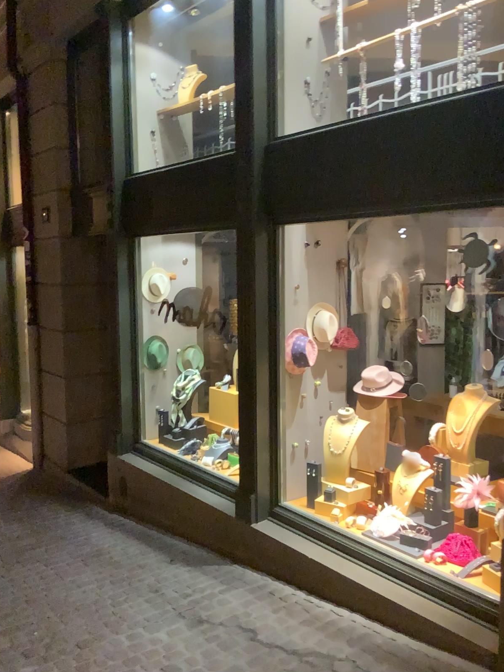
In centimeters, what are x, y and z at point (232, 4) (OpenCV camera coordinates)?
(-11, -201, 402)

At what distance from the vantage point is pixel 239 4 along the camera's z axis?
3987 mm

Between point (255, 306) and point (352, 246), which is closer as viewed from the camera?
point (255, 306)

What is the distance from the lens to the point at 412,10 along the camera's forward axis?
3.66 meters

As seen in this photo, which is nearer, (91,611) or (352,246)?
(91,611)

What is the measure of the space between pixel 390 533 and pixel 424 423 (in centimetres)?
115

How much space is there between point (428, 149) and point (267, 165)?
1.17 metres

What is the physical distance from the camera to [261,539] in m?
4.19

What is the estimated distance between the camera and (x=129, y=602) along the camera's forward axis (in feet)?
12.5

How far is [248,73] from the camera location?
4.04 m

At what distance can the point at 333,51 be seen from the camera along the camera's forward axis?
4183 mm

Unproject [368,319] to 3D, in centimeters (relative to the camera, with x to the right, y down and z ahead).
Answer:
(81, -12, 471)

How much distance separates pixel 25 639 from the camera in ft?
11.3

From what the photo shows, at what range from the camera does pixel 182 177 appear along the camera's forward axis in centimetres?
485

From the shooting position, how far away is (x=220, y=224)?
15.6 ft

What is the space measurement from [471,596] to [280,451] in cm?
155

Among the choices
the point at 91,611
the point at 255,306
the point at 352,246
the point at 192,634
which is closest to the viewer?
the point at 192,634

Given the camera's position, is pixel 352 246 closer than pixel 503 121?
No

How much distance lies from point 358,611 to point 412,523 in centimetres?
63

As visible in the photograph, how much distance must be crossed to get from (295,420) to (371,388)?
0.55 metres

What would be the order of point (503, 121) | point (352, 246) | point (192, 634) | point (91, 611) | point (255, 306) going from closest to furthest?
point (503, 121) < point (192, 634) < point (91, 611) < point (255, 306) < point (352, 246)

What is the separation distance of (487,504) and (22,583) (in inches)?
112

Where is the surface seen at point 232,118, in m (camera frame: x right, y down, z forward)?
(-0.12, -1.36, 4.14)
